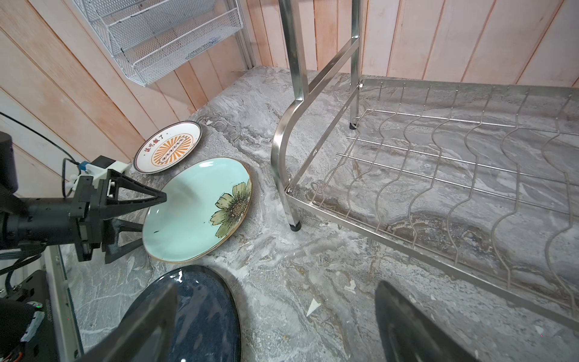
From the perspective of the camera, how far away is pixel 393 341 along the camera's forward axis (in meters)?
0.082

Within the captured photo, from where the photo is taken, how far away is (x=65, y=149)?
491 mm

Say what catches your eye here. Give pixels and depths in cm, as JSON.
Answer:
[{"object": "pale green flowered plate", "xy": [194, 213], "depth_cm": 35.9}, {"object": "dish rack", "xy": [277, 157], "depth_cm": 21.1}, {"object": "marble tabletop", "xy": [313, 250], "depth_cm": 27.0}]

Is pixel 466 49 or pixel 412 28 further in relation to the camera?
pixel 412 28

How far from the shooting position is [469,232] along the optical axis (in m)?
0.238

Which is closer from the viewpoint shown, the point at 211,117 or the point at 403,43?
the point at 403,43

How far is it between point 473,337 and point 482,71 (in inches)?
17.38

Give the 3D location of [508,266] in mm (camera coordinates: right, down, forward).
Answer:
(243, 87, 211)

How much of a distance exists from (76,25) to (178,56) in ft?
0.669

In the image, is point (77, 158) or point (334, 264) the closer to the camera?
point (334, 264)

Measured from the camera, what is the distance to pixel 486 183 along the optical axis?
26.7cm

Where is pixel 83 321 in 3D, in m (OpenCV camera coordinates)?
(-0.272, 0.192, 0.288)

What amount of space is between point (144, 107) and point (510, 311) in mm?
778

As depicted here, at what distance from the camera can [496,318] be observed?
19.0cm

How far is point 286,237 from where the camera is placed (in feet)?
0.952

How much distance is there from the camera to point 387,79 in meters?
0.463

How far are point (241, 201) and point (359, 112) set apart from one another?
0.298 m

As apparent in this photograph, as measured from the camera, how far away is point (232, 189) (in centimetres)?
36.2
